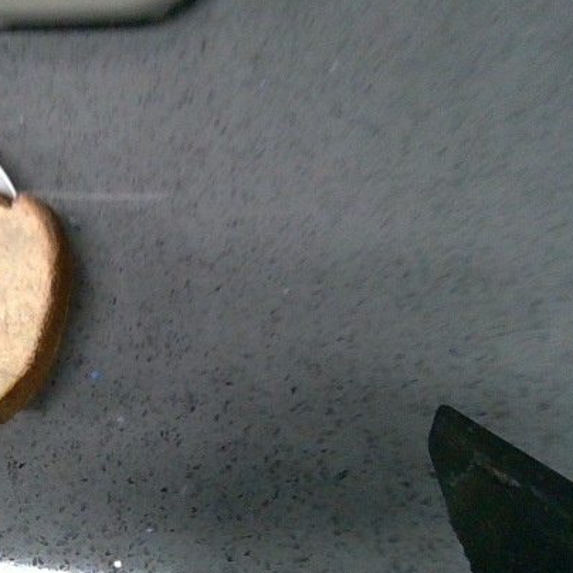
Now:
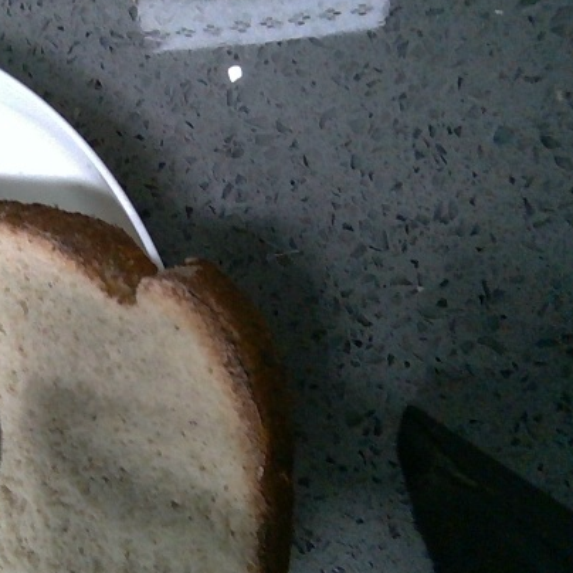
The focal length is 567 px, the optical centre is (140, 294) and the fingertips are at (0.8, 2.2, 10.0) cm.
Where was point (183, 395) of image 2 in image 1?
[27, 240]
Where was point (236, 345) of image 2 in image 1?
[50, 217]
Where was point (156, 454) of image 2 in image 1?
[11, 267]
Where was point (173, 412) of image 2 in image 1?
[21, 248]
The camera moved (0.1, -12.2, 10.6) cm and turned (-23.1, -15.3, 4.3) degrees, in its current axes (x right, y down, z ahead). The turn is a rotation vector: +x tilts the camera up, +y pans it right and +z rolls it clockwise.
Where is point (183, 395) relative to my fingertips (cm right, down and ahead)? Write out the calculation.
Same point in image 1: (27, 240)
Lens distortion: small
Corrected for the turn = (27, 240) rotated by (23.1, 15.3, -4.3) degrees = (164, -8)
Parallax in y = -8 - 395 = -403 px
Pixels from centre = -8 - 294 = -302 px
Depth = (focal length · move down - pixels from centre · move ahead) / parallax = (567 · (-12.2) - (-302) · 10.6) / (-403) = (-6917.4 - (-3201.2)) / (-403) = -3716.2 / (-403) = 9.2 cm
Right of the camera = (x - centre x) · depth / focal length = (183 - 140) · 9.2 / 567 = 0.7 cm
Down from the camera = (y - centre y) · depth / focal length = (395 - 294) · 9.2 / 567 = 1.6 cm
From the fingertips = (right, down, depth) - fingertips = (0.7, 1.6, 9.2) - (0.8, 2.2, 10.0) = (-0.1, -0.6, -0.8) cm
Between the fingers? yes
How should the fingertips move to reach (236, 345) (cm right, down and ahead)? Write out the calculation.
Same point in image 1: (50, 217)
Lens distortion: small
Corrected for the turn = (50, 217) rotated by (23.1, 15.3, -4.3) degrees = (187, -41)
Parallax in y = -41 - 345 = -386 px
Pixels from centre = -41 - 294 = -335 px
Depth = (focal length · move down - pixels from centre · move ahead) / parallax = (567 · (-12.2) - (-335) · 10.6) / (-386) = (-6917.4 - (-3551)) / (-386) = -3366.4 / (-386) = 8.7 cm
Right of the camera = (x - centre x) · depth / focal length = (236 - 140) · 8.7 / 567 = 1.5 cm
Down from the camera = (y - centre y) · depth / focal length = (345 - 294) · 8.7 / 567 = 0.8 cm
From the fingertips = (right, down, depth) - fingertips = (1.5, 0.8, 8.7) - (0.8, 2.2, 10.0) = (0.7, -1.4, -1.3) cm
Between the fingers? no
